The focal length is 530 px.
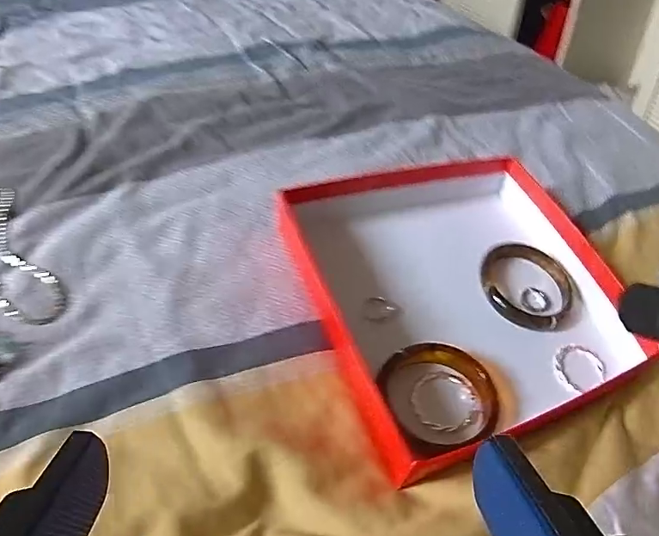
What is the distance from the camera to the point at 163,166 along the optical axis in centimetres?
43.4

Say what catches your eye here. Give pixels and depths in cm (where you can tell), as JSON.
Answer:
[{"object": "bedspread", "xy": [124, 121], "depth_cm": 48.6}, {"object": "silver chain", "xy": [10, 268]}]

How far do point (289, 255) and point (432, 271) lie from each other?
0.336 feet

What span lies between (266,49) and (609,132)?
0.451m

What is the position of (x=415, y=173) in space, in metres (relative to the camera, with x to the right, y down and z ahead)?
(0.065, -0.072, 0.394)

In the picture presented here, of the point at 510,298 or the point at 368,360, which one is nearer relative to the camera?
the point at 368,360

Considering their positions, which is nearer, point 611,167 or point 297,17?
point 611,167

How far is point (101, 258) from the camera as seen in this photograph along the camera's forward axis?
1.149 ft

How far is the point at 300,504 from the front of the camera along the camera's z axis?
0.800ft

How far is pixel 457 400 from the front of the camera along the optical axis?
0.303 metres

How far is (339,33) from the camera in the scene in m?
0.735

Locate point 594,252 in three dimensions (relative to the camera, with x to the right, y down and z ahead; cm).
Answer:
(19.6, -1.3, 35.7)

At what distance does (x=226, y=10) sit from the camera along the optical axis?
2.560ft

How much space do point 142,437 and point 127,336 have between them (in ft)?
0.240

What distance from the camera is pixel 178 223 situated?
38.4cm

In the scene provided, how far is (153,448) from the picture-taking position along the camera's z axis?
25.0 centimetres

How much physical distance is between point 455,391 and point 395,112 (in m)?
0.330

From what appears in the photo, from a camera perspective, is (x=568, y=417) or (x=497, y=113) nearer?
(x=568, y=417)
